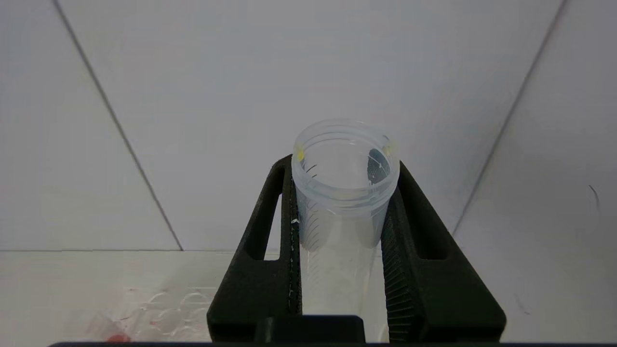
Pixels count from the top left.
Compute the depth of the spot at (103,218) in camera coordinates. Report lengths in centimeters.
42.2 cm

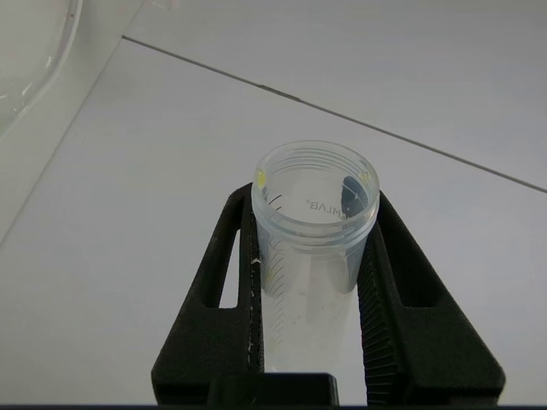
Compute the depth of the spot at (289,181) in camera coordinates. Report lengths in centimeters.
16.4 cm

